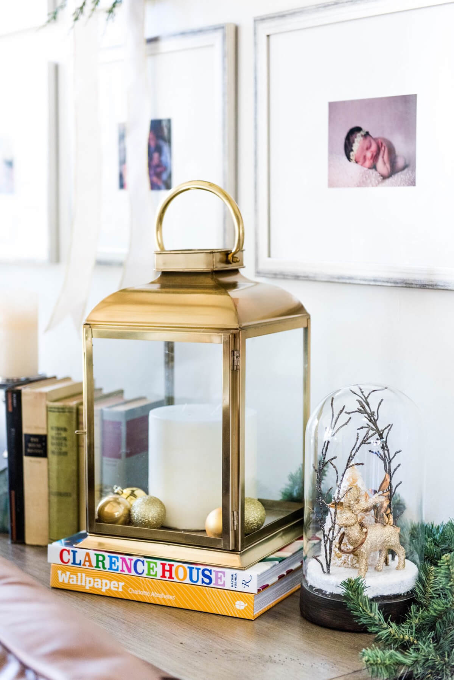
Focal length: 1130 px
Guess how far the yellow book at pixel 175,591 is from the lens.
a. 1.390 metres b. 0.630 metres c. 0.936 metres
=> a
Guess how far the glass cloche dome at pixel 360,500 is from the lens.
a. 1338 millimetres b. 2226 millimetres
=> a
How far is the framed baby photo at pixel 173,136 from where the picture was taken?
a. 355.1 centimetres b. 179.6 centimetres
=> b
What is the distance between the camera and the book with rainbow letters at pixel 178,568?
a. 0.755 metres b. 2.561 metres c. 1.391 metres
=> c
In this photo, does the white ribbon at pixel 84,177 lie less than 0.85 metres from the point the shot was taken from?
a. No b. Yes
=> a
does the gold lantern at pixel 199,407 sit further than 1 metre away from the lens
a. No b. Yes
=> b
